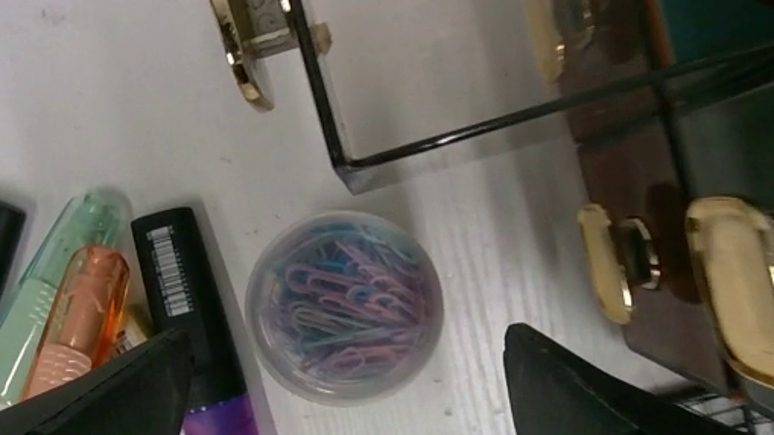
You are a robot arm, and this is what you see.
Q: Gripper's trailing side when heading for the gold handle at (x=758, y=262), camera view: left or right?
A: Left.
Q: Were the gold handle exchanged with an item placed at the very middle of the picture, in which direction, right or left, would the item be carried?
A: Right.
